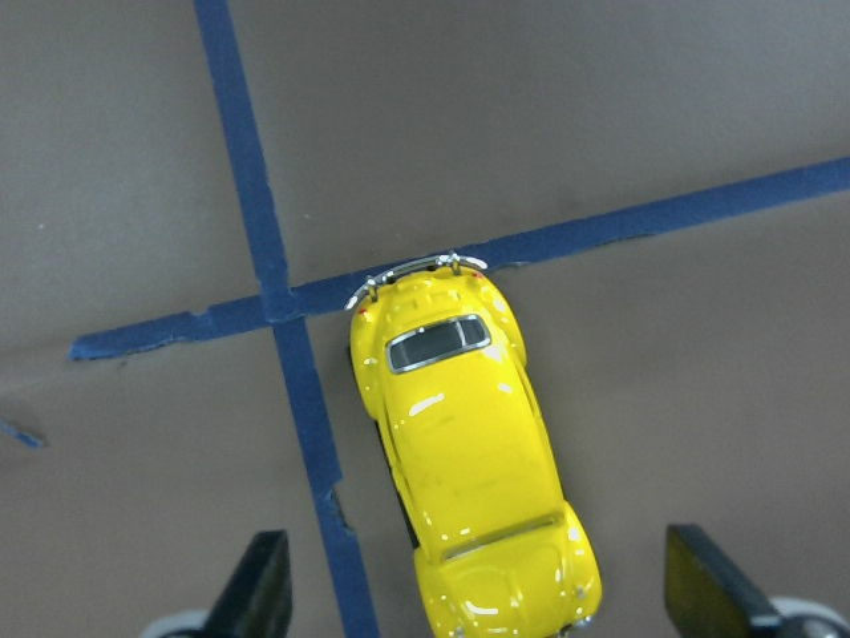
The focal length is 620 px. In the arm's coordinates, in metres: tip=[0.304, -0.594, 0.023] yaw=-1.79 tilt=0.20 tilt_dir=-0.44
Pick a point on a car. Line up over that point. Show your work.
Car: pixel (506, 565)
Going straight down, the gripper lands at: (473, 541)
Offset right in the image ~ 0.007 m
Offset up in the image ~ -0.004 m
Image right, in the arm's axes = (cos(yaw), sin(yaw)) = (cos(-1.79), sin(-1.79)) = (-0.217, -0.976)
Image up, in the arm's axes = (-sin(yaw), cos(yaw)) = (0.976, -0.217)
Move = offset right * image right + offset up * image up = 0.007 * (-0.217, -0.976) + (-0.004) * (0.976, -0.217) = (-0.005, -0.006) m
Goal = tip + move = (0.304, -0.594) + (-0.005, -0.006) = (0.299, -0.600) m
Distance to move = sqrt((-0.005)**2 + (-0.006)**2) = 0.008 m
Already lined up (within 0.02 m)? 0.008 < 0.02, so yes
